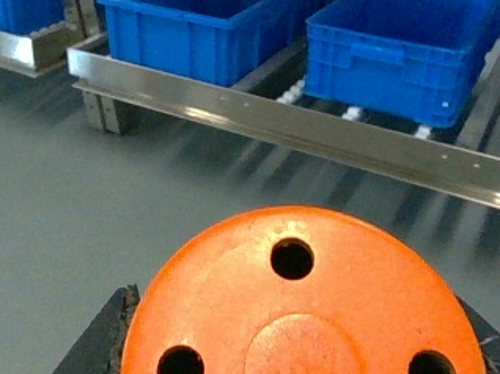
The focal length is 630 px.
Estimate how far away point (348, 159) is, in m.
1.263
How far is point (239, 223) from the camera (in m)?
0.081
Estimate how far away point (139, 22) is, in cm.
141.0
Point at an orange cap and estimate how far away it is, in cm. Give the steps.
Location: (304, 362)
Opposite edges: (125, 351), (480, 351)
Span in the image = 480 − 125 = 355 px
Real span ≈ 4.2 cm
Depth = focal length × real span / span in the image = 630 × 4.2 / 355 = 7.5 cm
